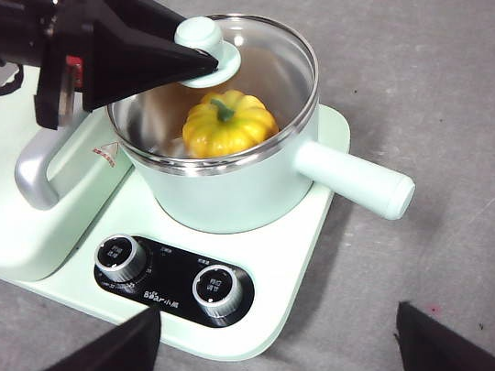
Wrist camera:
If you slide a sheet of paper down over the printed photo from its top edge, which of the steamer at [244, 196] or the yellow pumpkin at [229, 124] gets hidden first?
the yellow pumpkin
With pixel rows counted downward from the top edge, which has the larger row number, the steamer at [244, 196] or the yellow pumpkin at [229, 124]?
the steamer
